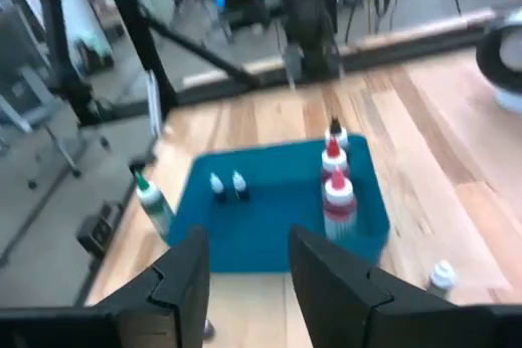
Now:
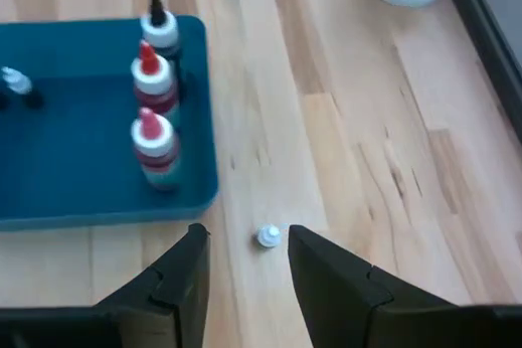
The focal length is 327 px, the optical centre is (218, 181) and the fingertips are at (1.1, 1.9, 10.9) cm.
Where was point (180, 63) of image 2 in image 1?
[350, 162]
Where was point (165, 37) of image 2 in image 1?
[341, 141]
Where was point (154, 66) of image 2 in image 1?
[337, 152]
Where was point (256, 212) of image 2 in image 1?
[425, 266]
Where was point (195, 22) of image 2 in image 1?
[358, 139]
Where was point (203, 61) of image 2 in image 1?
[368, 160]
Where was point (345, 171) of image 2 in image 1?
[516, 237]
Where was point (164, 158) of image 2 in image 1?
[347, 208]
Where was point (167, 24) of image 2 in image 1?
[342, 134]
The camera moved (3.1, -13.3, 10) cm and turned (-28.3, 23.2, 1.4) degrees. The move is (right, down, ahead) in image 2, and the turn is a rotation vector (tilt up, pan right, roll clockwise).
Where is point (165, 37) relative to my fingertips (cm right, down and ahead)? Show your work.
Same point in image 1: (341, 141)
Lens distortion: small
Without the rotation = (341, 141) rotated by (28.3, -23.2, -1.4) degrees = (207, -44)
Shift in y = -44 - 37 = -81 px
Pixels from centre = -44 - 181 = -225 px
Depth = (focal length * move down - pixels from centre * move ahead) / shift = (327 * (-13.3) - (-225) * 10) / (-81) = (-4349.1 - (-2250)) / (-81) = -2099.1 / (-81) = 25.9 cm
Right of the camera = (x - centre x) * depth / focal length = (165 - 218) * 25.9 / 327 = -4.2 cm
Down from the camera = (y - centre y) * depth / focal length = (37 - 181) * 25.9 / 327 = -11.4 cm
Offset = (right, down, depth) - fingertips = (-4.2, -11.4, 25.9) - (1.1, 1.9, 10.9) = (-5.3, -13.3, 15.0) cm
Between the fingers? no
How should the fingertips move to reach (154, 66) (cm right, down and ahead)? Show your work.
Same point in image 1: (337, 152)
Lens distortion: small
Without the rotation = (337, 152) rotated by (28.3, -23.2, -1.4) degrees = (203, -30)
Shift in y = -30 - 66 = -96 px
Pixels from centre = -30 - 181 = -211 px
Depth = (focal length * move down - pixels from centre * move ahead) / shift = (327 * (-13.3) - (-211) * 10) / (-96) = (-4349.1 - (-2110)) / (-96) = -2239.1 / (-96) = 23.3 cm
Right of the camera = (x - centre x) * depth / focal length = (154 - 218) * 23.3 / 327 = -4.6 cm
Down from the camera = (y - centre y) * depth / focal length = (66 - 181) * 23.3 / 327 = -8.2 cm
Offset = (right, down, depth) - fingertips = (-4.6, -8.2, 23.3) - (1.1, 1.9, 10.9) = (-5.7, -10.1, 12.4) cm
Between the fingers? no
